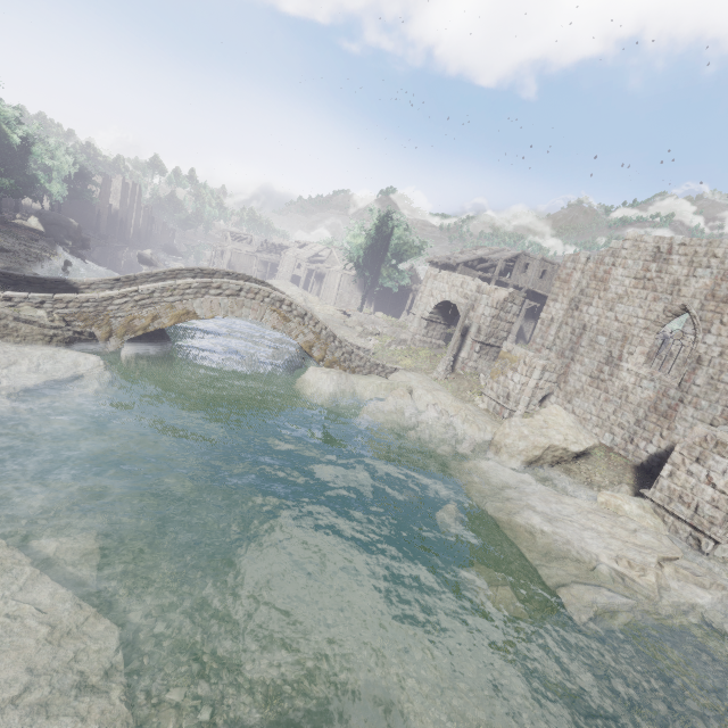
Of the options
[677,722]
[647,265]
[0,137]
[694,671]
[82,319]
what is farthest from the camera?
[0,137]

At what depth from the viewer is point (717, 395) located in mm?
14031

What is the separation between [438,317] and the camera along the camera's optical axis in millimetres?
28859

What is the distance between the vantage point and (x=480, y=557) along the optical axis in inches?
397

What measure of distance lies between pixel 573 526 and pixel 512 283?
29.0 meters

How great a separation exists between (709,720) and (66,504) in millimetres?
14301

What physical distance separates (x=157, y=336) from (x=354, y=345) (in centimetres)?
1238

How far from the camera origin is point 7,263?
77.1ft

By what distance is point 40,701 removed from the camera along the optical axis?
16.7ft

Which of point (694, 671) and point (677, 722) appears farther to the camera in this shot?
point (694, 671)

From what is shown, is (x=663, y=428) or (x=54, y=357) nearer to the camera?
(x=54, y=357)

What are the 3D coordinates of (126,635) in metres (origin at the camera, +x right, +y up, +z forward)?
(-4.15, -4.74, 6.36)

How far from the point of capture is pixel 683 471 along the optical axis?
12258 mm

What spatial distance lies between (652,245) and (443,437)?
42.7 ft

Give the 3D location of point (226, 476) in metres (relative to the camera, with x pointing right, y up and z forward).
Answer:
(-4.30, -3.52, 11.43)

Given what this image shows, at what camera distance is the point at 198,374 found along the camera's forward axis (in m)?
18.2

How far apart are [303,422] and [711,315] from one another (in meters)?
17.3

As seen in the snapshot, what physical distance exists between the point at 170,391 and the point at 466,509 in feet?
41.8

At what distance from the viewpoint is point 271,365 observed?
73.4 ft

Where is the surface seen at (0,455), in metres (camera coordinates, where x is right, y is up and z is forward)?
(-9.11, -2.30, 9.12)

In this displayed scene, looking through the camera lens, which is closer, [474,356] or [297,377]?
[297,377]

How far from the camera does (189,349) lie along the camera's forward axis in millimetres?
21578

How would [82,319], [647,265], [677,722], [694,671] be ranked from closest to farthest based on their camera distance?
[677,722] < [694,671] < [82,319] < [647,265]
